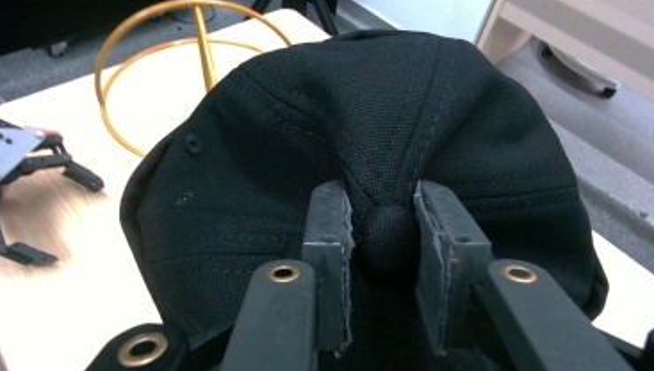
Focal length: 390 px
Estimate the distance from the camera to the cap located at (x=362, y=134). Approximately 0.117 m
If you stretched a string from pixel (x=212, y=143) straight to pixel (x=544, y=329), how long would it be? Approximately 0.135 m
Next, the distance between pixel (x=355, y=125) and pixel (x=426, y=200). Approximately 0.036 m
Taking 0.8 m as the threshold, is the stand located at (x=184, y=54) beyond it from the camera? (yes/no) No
